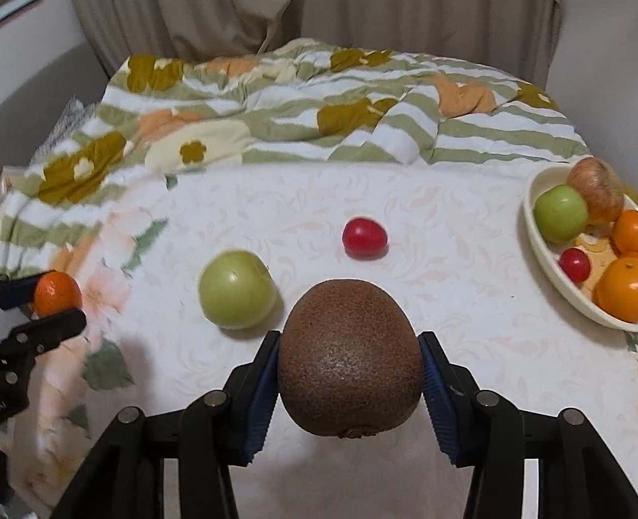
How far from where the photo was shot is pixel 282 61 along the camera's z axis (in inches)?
36.04

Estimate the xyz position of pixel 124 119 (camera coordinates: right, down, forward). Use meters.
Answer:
(-0.664, -0.464, 0.793)

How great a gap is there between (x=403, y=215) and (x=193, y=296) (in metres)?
0.195

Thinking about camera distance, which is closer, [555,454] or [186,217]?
[555,454]

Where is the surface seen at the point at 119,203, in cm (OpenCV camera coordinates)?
(-25.5, -7.0, 32.4)

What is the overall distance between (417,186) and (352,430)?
0.247 metres

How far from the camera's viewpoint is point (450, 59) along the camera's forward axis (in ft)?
3.088

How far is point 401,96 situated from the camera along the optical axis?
2.268ft

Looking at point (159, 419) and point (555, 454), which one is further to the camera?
point (159, 419)

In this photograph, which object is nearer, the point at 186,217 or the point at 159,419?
the point at 159,419

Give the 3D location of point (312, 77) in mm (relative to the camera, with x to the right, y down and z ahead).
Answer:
(-35, -597, 880)

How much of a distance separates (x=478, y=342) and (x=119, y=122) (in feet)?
3.679

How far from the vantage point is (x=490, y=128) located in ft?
2.152

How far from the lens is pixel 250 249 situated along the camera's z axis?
0.853 feet

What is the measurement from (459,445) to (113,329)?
0.919 feet

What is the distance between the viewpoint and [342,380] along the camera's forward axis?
0.288 feet

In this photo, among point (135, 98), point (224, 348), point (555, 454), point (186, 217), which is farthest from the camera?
point (135, 98)

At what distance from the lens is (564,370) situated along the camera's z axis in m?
0.163

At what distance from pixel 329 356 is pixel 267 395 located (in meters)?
0.024

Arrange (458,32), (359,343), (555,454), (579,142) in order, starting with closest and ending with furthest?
1. (555,454)
2. (359,343)
3. (579,142)
4. (458,32)

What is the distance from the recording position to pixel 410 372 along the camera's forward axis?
92 millimetres

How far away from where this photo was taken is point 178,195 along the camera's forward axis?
1.036ft

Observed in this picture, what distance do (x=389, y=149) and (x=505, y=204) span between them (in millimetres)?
297
